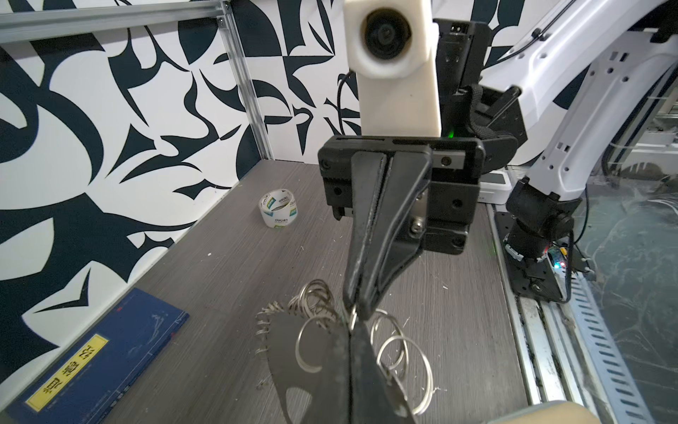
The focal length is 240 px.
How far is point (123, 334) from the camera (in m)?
0.395
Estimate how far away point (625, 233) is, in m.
0.475
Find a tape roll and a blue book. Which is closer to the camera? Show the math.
Tape roll: at (269, 205), depth ≈ 60.9 cm
Blue book: at (81, 387), depth ≈ 34.4 cm
Comparison: 34.4 < 60.9
Answer: blue book
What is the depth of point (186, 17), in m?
0.552
